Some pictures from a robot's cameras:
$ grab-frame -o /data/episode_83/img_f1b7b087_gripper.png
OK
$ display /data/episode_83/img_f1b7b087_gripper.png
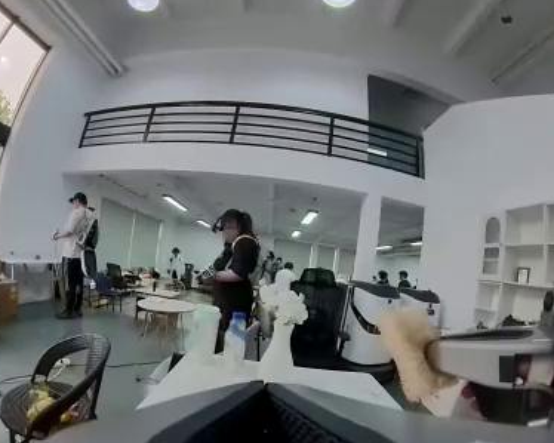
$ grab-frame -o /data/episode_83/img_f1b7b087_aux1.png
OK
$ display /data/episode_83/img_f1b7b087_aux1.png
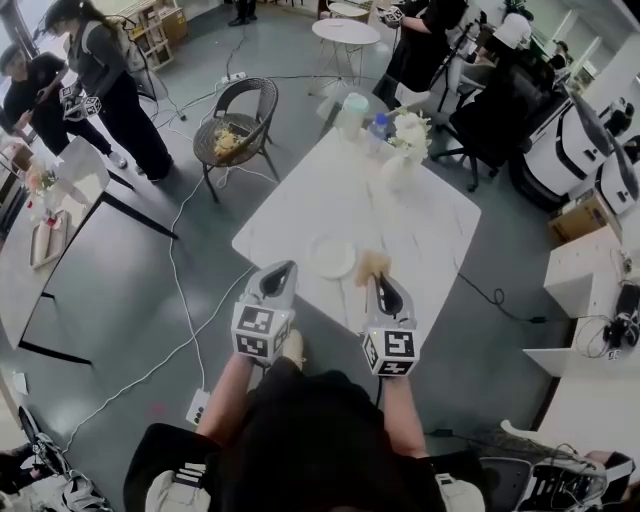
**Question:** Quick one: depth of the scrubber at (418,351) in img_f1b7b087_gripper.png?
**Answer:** 0.15 m

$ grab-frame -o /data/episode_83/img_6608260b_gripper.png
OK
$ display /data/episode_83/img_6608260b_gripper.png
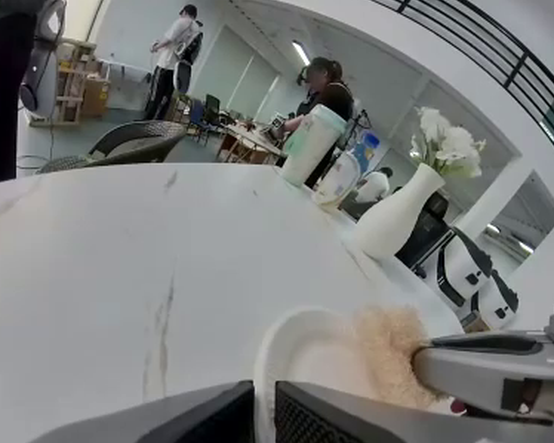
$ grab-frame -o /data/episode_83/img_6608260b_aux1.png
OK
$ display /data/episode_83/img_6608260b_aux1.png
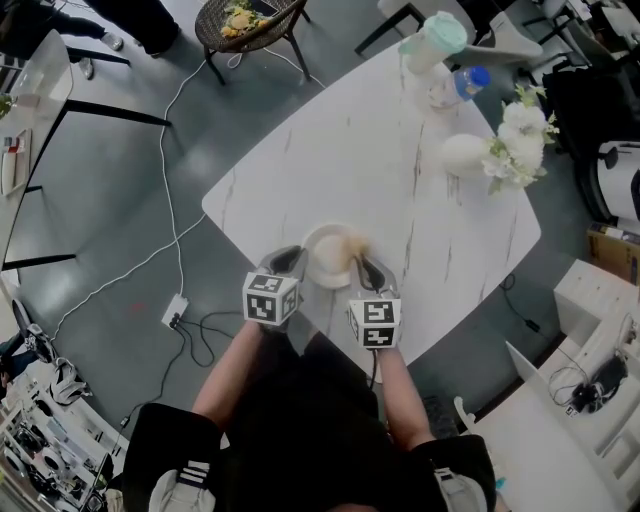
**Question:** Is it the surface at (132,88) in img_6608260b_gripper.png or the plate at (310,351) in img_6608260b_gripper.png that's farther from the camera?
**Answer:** the surface at (132,88) in img_6608260b_gripper.png

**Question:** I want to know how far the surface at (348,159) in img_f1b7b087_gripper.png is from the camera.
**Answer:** 3.57 m

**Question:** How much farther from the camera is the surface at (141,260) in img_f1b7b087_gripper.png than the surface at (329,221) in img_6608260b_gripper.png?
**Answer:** 4.78 m

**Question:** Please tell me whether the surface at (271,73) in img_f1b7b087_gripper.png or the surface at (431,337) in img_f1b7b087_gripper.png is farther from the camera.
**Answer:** the surface at (271,73) in img_f1b7b087_gripper.png

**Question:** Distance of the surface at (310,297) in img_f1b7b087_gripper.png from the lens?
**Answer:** 2.19 m

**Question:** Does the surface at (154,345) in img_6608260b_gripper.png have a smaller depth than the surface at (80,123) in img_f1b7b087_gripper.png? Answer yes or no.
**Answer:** yes

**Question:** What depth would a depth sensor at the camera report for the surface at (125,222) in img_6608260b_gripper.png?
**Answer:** 0.15 m

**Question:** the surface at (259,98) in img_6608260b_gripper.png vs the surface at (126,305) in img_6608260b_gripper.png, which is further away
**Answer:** the surface at (259,98) in img_6608260b_gripper.png

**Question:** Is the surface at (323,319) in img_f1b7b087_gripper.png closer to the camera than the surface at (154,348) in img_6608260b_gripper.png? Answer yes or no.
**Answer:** no

